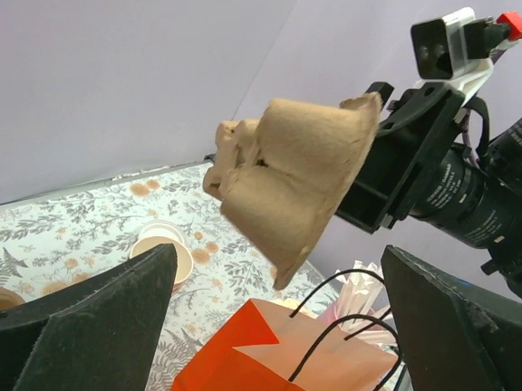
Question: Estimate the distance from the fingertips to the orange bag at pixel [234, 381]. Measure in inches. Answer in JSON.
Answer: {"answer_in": 9.6}

